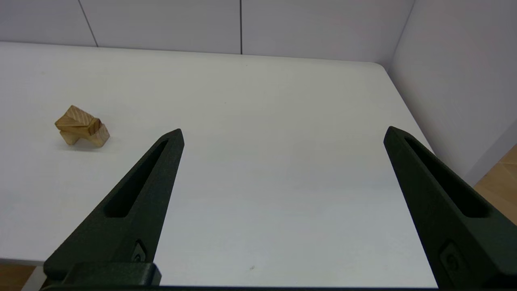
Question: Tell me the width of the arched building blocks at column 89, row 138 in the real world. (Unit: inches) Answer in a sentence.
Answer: The estimated width of the arched building blocks at column 89, row 138 is 3.0 in.

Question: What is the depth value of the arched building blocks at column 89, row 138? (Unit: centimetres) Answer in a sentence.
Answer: The estimated depth of the arched building blocks at column 89, row 138 from the camera is 41.5 cm.

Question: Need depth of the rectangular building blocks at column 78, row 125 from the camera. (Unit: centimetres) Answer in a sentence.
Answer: Looking through the camera, the rectangular building blocks at column 78, row 125 is about 40.6 cm away.

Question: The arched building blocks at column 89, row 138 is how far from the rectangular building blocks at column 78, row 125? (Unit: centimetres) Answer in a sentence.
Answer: The straight-line distance between the rectangular building blocks at column 78, row 125 and the arched building blocks at column 89, row 138 is 2.4 cm.

